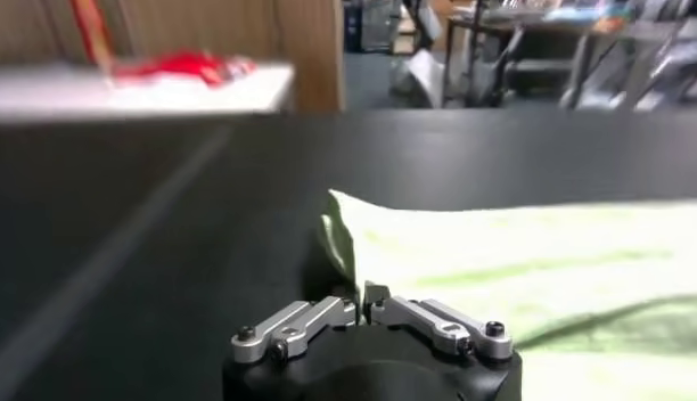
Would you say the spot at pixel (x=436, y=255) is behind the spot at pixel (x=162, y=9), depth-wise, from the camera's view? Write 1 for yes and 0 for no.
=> 0
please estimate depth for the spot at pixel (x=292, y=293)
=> 0.244 metres
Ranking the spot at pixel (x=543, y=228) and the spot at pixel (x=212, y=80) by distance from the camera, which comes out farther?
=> The spot at pixel (x=212, y=80)
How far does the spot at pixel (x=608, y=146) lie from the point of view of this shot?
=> 0.458 metres
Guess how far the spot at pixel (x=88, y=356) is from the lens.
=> 0.201 metres
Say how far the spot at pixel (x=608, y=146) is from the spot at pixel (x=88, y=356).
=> 0.549 metres
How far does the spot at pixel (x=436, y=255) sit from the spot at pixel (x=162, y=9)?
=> 1.314 metres
